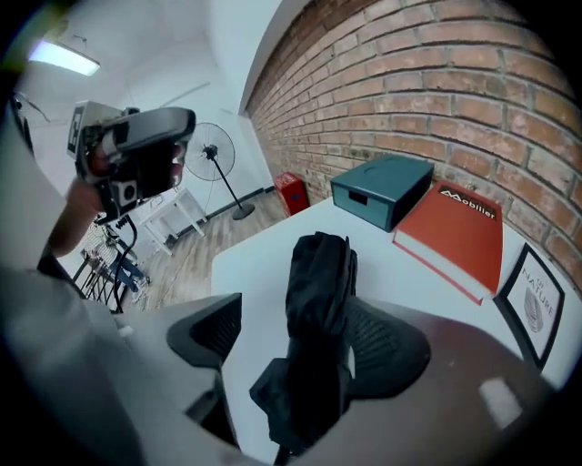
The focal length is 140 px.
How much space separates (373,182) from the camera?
239 millimetres

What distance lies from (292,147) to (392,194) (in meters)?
1.038

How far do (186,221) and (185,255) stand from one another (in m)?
0.828

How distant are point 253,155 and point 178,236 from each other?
223.6cm

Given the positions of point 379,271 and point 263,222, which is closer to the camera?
point 379,271

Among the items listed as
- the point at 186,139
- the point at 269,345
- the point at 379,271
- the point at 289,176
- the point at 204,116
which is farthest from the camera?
the point at 204,116

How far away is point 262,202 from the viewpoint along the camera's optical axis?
7.539 ft

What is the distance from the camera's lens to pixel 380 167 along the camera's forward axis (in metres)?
0.286

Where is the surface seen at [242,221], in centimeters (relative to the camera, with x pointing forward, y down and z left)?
(201.3, -15.3, 79.4)

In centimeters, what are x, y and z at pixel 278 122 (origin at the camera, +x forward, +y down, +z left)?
(97.4, -91.4, 13.3)

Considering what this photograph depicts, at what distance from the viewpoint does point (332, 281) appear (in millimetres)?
122

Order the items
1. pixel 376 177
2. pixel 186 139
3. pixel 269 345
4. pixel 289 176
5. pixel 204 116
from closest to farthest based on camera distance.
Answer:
1. pixel 186 139
2. pixel 269 345
3. pixel 376 177
4. pixel 289 176
5. pixel 204 116

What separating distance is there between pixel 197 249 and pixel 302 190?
1.790 m

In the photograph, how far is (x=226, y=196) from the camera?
237.3cm

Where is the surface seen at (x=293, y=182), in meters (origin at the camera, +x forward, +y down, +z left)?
(1.111, -0.410, 0.011)

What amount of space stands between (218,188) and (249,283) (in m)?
2.549

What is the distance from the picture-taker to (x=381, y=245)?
0.212m

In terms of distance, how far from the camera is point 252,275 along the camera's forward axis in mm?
239

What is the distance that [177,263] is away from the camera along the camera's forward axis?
174.8cm

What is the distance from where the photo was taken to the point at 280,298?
194mm

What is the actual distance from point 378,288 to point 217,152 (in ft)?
7.014

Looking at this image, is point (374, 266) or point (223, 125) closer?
point (374, 266)

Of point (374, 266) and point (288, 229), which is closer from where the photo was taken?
point (374, 266)
